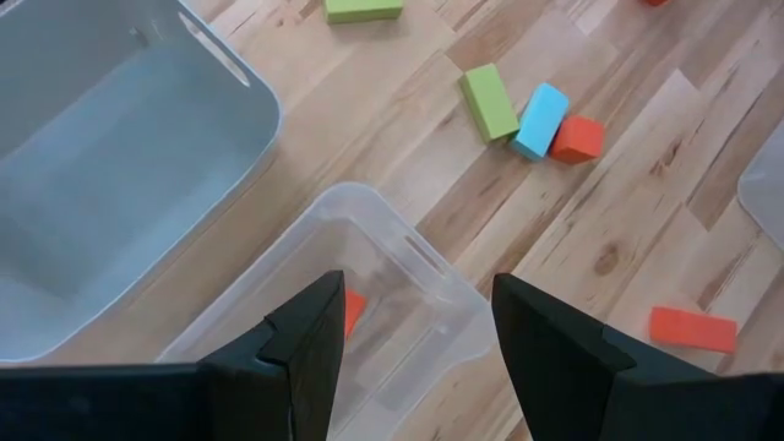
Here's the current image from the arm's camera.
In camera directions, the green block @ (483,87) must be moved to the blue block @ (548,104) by 2 inches right, 0 inches down and 0 inches forward.
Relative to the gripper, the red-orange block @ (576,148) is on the right.
